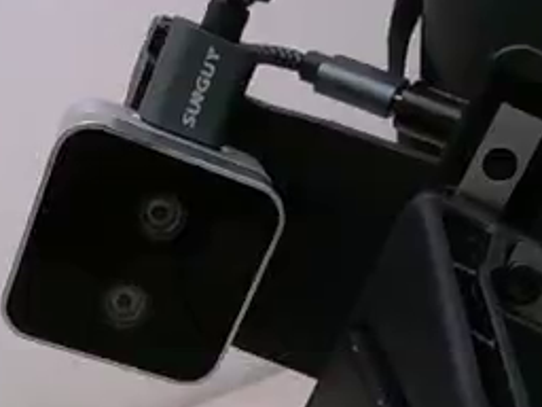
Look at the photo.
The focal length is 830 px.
pixel (200, 302) distance to camera ... 14.4 cm
pixel (424, 71) z distance from camera ... 23.0 cm
distance camera to pixel (206, 54) ... 14.4 cm
